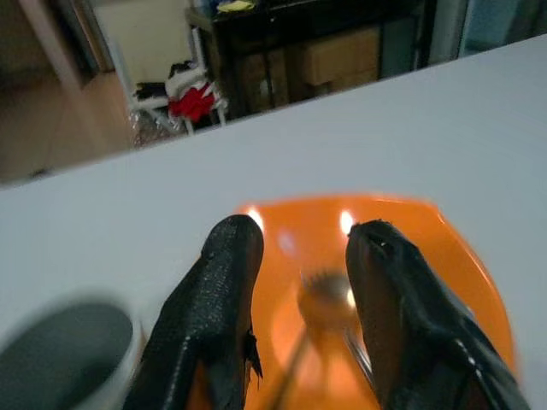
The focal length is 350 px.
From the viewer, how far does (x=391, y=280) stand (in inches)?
2.77

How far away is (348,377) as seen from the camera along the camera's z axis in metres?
0.226

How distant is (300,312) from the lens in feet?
0.851

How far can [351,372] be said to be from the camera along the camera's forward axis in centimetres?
22.7

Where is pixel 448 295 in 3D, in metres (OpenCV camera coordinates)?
(0.032, 0.017, 0.066)

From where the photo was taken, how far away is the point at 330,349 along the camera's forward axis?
0.240m

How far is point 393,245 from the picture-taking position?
79 millimetres

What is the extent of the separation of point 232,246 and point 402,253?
1.45 inches

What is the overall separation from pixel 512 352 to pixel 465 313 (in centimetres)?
15.6

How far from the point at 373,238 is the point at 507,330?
159 millimetres

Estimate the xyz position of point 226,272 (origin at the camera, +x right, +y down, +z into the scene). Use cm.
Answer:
(-1.0, 1.3, 6.9)

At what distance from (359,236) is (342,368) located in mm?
172

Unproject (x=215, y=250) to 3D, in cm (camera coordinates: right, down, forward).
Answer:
(-1.3, 1.0, 7.6)

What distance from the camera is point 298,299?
0.264 metres

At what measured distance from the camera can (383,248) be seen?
0.079m

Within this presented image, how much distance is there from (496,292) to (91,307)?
0.245 metres

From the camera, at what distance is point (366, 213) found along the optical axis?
270 mm
